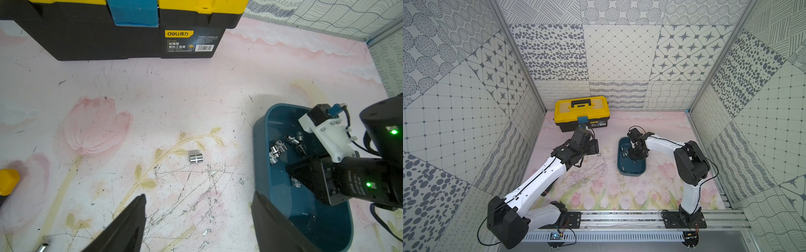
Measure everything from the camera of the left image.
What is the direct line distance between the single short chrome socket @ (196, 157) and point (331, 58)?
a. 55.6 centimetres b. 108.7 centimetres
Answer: a
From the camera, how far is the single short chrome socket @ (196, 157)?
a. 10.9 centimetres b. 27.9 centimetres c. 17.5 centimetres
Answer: b
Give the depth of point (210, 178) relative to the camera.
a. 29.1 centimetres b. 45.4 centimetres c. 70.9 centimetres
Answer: a
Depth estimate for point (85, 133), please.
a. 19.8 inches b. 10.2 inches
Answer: b
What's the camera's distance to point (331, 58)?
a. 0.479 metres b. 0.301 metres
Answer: a
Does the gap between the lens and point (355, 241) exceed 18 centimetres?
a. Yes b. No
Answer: a
